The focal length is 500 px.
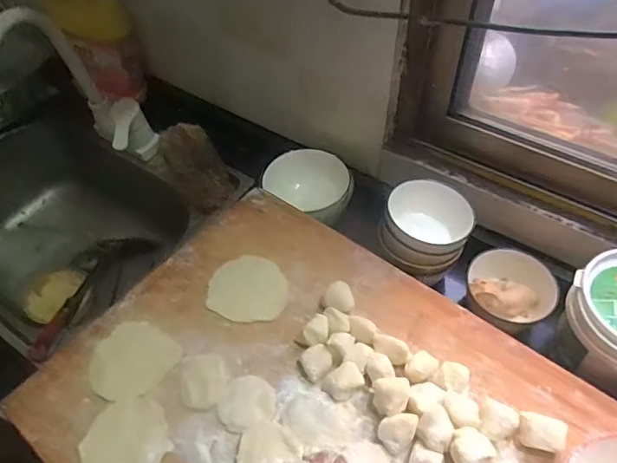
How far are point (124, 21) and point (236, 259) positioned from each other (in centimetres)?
56.4

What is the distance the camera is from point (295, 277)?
0.606 m

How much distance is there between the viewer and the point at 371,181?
727 millimetres

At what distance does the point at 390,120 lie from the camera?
695 mm

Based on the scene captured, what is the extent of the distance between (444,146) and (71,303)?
0.567 metres

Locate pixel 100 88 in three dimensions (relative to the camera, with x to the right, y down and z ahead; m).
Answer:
(-0.382, -0.263, 0.910)

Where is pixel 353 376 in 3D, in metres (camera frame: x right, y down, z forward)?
(0.046, 0.147, 0.503)

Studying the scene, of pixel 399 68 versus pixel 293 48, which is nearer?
pixel 399 68

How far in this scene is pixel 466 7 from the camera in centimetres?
56.5

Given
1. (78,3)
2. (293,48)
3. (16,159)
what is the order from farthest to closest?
(16,159), (78,3), (293,48)

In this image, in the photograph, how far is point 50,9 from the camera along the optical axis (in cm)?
90.4

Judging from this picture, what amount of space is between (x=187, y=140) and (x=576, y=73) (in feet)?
2.210

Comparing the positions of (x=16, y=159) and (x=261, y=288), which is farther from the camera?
(x=16, y=159)

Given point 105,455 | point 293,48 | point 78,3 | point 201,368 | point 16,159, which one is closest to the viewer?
point 105,455

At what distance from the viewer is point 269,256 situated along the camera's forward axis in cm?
62.7

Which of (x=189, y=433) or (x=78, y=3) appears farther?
(x=78, y=3)

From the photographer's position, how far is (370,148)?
75.2 cm

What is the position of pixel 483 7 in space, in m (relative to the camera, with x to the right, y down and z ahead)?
(0.206, -0.262, 0.581)

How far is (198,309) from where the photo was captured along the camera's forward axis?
573mm

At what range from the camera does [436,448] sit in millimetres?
445

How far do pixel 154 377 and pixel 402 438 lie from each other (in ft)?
0.846

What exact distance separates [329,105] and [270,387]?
43.9 cm

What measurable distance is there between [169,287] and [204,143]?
32.9 centimetres
